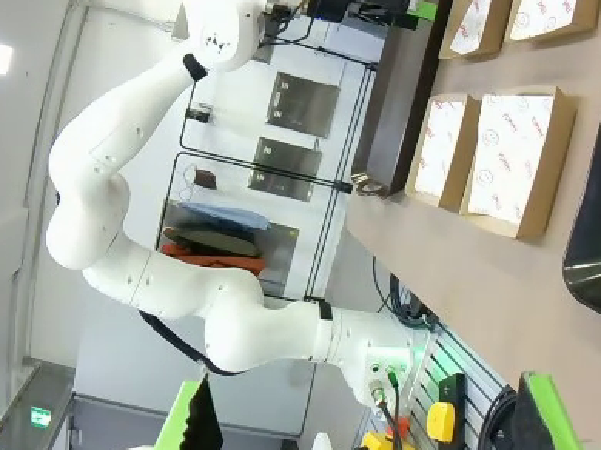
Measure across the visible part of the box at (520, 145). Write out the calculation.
True size ≈ 14.7 cm
Edges: (503, 235), (532, 89)
Apparent size = √((532 − 503)² + (235 − 89)²) = 149 px
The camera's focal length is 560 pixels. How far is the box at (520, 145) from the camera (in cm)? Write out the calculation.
Depth = focal length × true size ÷ apparent size = 560 × 14.7 ÷ 149 = 55.2 cm
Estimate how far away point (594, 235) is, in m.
0.396
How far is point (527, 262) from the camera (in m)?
0.503
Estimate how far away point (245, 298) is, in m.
0.970
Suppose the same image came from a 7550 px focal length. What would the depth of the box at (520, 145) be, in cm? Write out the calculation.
Depth = focal length × true size ÷ apparent size = 7550 × 14.7 ÷ 149 = 744.9 cm
